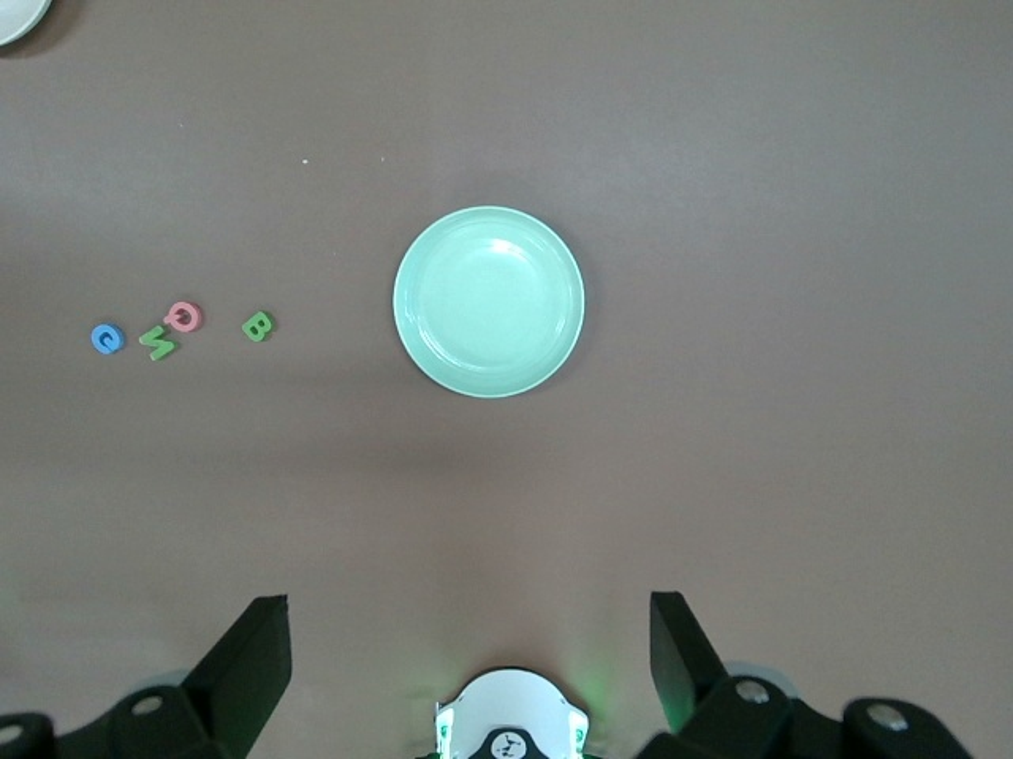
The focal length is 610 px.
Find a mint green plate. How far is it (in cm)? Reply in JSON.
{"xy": [486, 285], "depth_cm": 65.3}
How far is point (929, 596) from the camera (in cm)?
71.4
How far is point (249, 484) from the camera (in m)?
0.712
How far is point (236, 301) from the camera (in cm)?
66.9
